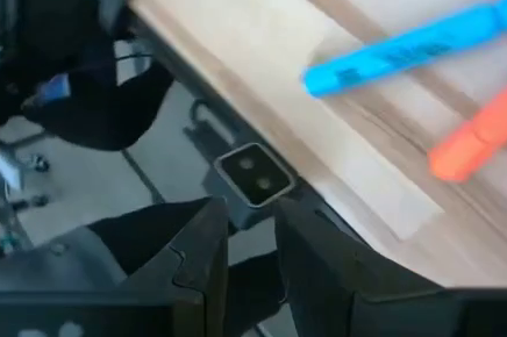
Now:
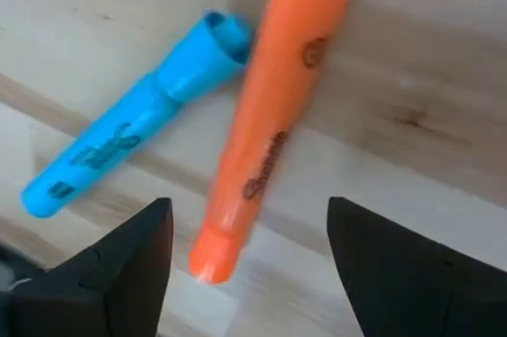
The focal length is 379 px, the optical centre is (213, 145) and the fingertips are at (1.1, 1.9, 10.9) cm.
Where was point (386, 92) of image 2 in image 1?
out of view
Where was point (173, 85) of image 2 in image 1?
out of view
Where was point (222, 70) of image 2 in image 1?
out of view
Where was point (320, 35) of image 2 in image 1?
out of view
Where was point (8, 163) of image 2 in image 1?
[288, 52]
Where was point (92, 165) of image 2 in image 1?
[390, 61]
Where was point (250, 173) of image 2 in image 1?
out of view
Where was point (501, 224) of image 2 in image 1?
out of view
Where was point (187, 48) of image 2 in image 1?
out of view
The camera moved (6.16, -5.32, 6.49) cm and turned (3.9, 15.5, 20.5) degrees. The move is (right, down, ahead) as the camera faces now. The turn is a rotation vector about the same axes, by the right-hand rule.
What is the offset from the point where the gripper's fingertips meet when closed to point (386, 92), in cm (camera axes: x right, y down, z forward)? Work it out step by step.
In image 1: out of view, so can't triangulate
Estimated depth ≈ 10.2 cm
Right of the camera = (x - centre x) * depth / focal length = (386 - 213) * 10.2 / 379 = 4.7 cm
Down from the camera = (y - centre y) * depth / focal length = (92 - 145) * 10.2 / 379 = -1.4 cm
From the fingertips = (right, down, depth) - fingertips = (4.7, -1.4, 10.2) - (1.1, 1.9, 10.9) = (3.6, -3.3, -0.7) cm
Would closing now pinch that exact spot? no
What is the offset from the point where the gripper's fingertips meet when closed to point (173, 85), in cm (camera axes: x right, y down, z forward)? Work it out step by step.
In image 1: out of view, so can't triangulate
Estimated depth ≈ 10.8 cm
Right of the camera = (x - centre x) * depth / focal length = (173 - 213) * 10.8 / 379 = -1.1 cm
Down from the camera = (y - centre y) * depth / focal length = (85 - 145) * 10.8 / 379 = -1.7 cm
From the fingertips = (right, down, depth) - fingertips = (-1.1, -1.7, 10.8) - (1.1, 1.9, 10.9) = (-2.2, -3.6, -0.1) cm
Would closing now pinch that exact spot? no
